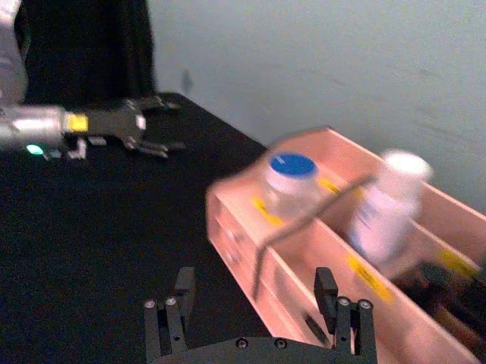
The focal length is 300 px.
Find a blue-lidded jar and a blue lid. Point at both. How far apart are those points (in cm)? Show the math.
Blue-lidded jar: pixel (291, 187), depth ≈ 30.7 cm
Blue lid: pixel (298, 166), depth ≈ 31.6 cm
Offset in the image plane ≈ 2.4 cm
Depth offset = 31.6 - 30.7 = 0.9 cm
Total distance = sqrt(offset in the image plane^2 + depth offset^2) = sqrt(2.4^2 + 0.9^2) = 2.6 cm
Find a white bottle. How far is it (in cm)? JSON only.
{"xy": [380, 225], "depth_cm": 25.0}
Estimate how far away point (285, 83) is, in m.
0.55
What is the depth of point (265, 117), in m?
0.62
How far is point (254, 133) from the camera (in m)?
0.67
